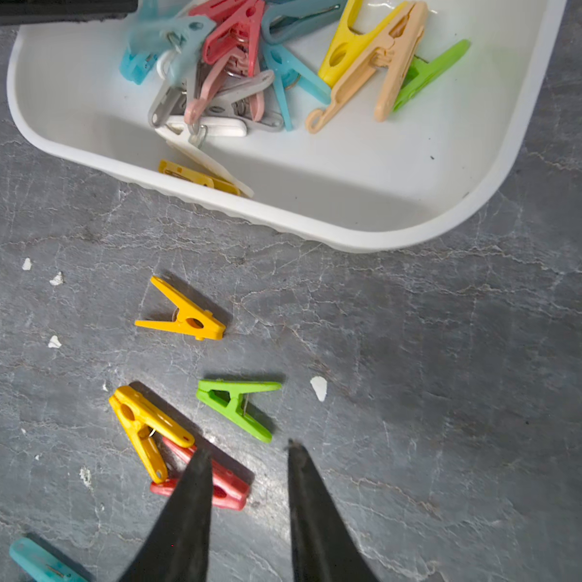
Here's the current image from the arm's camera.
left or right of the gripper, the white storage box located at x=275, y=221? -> Right.
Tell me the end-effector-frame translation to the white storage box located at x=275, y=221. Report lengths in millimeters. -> 12 millimeters to the right, 49 millimeters up and 65 millimeters forward.
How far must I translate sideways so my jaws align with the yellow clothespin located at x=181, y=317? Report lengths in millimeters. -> 37 millimeters to the left.
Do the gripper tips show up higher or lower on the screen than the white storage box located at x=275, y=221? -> Lower.
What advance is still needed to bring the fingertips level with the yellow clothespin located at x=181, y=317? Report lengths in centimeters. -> Approximately 10.3 centimeters.
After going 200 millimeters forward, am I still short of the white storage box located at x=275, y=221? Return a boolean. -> False
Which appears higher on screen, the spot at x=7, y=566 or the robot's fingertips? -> The robot's fingertips.
